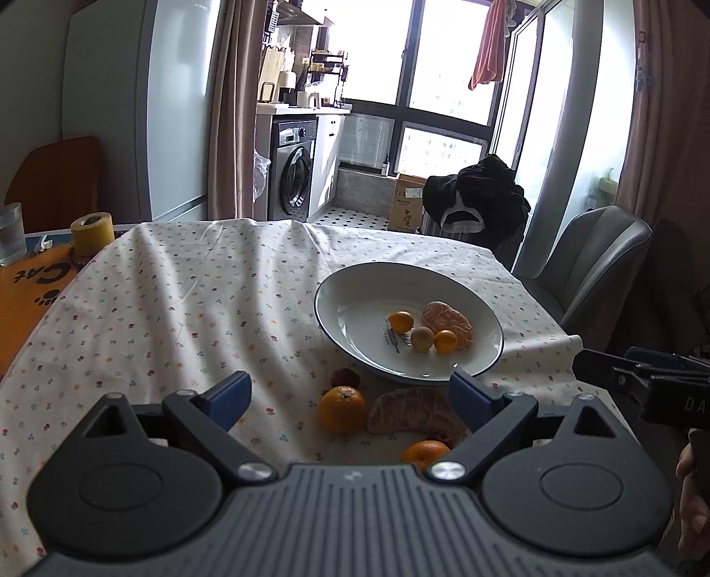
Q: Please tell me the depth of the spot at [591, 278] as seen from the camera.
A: Approximately 32.3in
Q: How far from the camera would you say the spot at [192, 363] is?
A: Approximately 11.0in
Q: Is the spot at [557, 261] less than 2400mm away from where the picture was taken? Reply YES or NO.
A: YES
